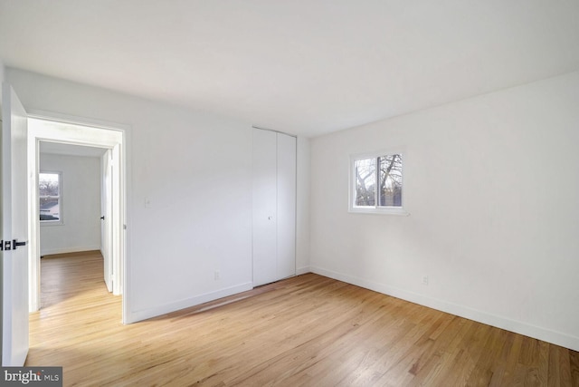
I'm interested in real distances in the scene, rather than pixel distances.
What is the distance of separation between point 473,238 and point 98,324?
4292 millimetres

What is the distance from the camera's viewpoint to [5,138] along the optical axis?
5.59 feet

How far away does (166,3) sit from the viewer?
4.93 ft

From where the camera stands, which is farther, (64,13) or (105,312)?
(105,312)

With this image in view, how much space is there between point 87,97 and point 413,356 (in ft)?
13.1

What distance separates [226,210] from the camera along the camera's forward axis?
3631mm

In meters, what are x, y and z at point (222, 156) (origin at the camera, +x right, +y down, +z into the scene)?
(-0.95, -0.53, 3.59)

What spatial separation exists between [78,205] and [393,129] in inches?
307

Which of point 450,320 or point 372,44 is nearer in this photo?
point 372,44

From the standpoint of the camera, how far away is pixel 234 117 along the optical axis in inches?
143

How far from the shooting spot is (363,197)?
161 inches

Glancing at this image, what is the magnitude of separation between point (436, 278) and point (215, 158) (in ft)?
10.7

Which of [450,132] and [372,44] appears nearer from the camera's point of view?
[372,44]

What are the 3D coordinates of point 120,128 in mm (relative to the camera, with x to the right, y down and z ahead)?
(-1863, -719, 2797)

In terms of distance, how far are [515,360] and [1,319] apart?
12.9ft

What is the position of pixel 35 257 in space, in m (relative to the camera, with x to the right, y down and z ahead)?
(-3.09, 0.78, 3.08)

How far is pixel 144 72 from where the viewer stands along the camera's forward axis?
2336 millimetres

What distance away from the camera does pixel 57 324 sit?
2.76 m

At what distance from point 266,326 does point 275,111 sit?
262 cm

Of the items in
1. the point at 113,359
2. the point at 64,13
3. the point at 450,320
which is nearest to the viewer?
the point at 64,13

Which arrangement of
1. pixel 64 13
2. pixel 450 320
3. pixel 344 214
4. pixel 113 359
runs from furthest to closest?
pixel 344 214 → pixel 450 320 → pixel 113 359 → pixel 64 13

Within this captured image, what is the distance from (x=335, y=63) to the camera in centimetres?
220

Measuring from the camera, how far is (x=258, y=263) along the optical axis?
4051 mm
